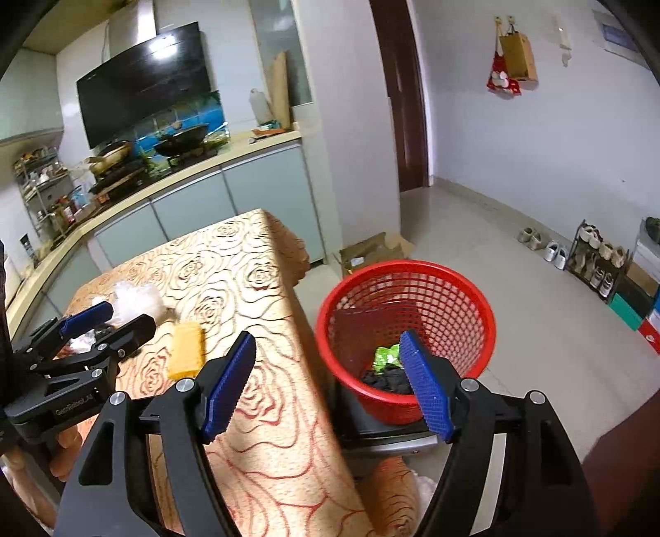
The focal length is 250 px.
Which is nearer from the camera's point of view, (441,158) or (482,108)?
(482,108)

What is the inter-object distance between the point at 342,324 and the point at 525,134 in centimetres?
180.6

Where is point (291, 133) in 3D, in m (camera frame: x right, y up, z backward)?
(-0.166, 0.619, -1.019)

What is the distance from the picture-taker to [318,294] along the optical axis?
1.311m

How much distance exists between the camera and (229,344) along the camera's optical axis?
0.894 feet

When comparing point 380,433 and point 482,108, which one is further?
point 482,108

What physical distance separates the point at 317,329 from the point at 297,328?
0.097 ft

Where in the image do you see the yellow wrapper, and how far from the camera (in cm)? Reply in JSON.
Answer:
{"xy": [187, 351], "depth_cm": 25.3}

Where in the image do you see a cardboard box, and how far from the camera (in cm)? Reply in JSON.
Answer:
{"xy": [371, 250], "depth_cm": 115.8}

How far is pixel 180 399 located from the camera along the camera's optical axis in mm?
65

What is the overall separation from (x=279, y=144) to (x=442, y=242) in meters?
1.104

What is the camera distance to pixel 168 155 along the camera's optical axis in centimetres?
101.9

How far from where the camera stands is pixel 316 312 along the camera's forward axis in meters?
1.216

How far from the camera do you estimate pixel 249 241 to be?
1.512ft

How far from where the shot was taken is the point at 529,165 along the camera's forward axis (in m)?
1.210

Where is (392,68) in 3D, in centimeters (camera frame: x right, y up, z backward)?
(51.4, 162.1, -150.8)

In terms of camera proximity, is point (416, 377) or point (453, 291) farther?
point (453, 291)

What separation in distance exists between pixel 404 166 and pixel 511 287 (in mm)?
1438

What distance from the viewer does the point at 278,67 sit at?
0.873 m

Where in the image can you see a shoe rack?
[598,264]

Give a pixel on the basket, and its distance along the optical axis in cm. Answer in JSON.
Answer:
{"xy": [406, 314], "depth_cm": 38.2}
